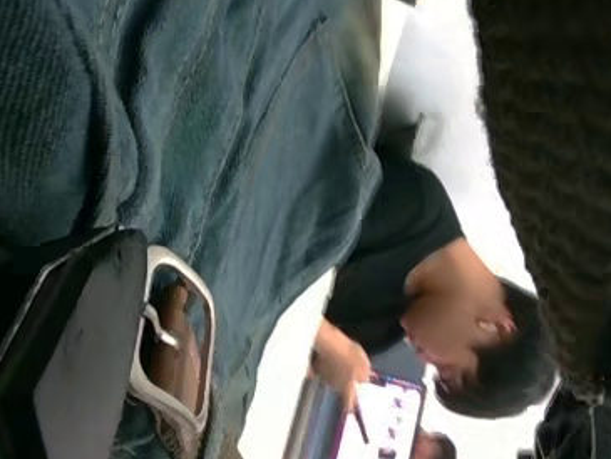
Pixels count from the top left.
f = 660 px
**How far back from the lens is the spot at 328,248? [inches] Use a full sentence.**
The spot at 328,248 is at a depth of 12.4 in.

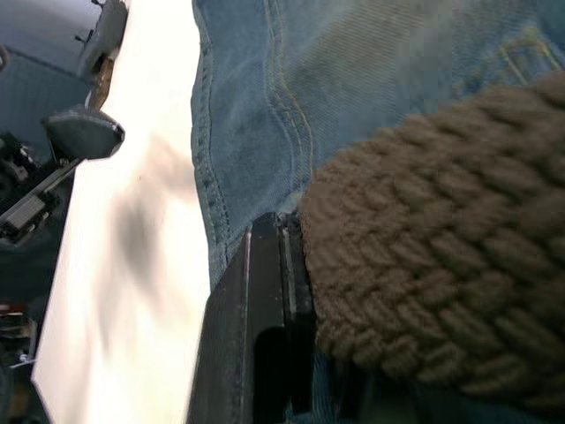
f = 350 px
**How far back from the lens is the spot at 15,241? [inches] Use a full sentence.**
The spot at 15,241 is at a depth of 7.6 in.

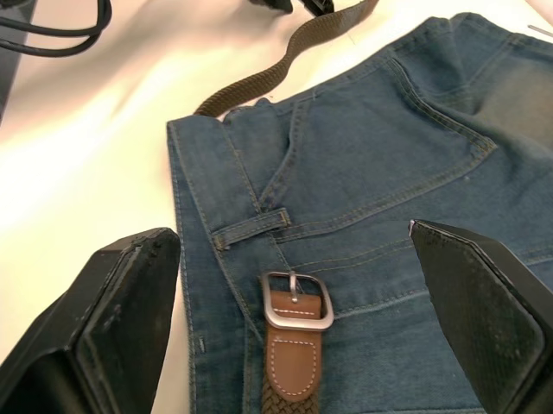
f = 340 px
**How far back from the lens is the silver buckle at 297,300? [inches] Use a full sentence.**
The silver buckle at 297,300 is at a depth of 7.8 in.

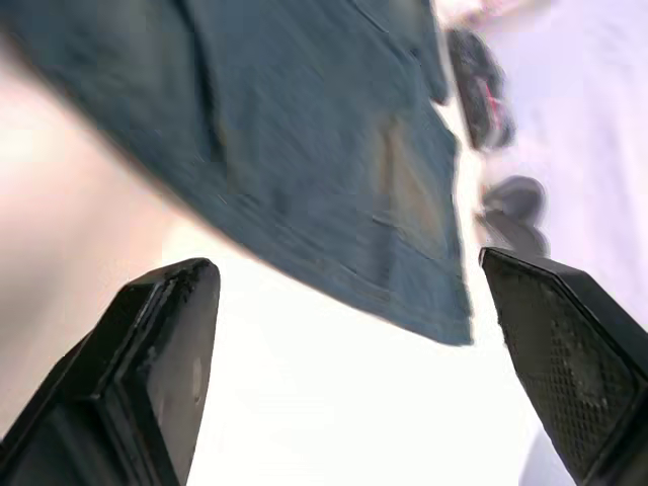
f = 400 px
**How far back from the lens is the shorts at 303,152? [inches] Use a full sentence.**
The shorts at 303,152 is at a depth of 9.6 in.

